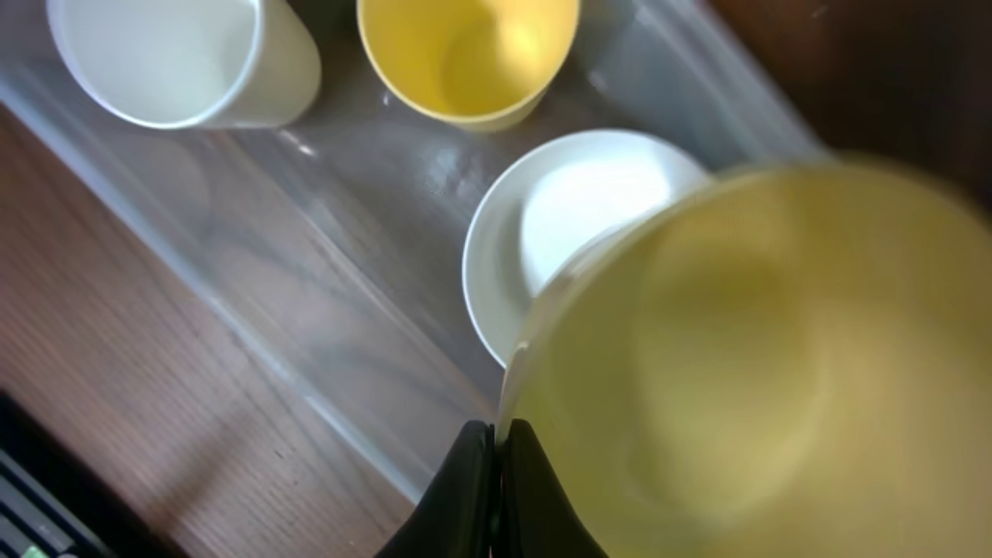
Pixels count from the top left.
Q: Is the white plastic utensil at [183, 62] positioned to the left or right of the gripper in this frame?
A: Left.
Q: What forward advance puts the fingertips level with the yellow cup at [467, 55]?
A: 8.0in.
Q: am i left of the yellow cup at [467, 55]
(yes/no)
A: No.
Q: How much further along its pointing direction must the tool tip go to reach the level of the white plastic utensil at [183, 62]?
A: 6.0in.
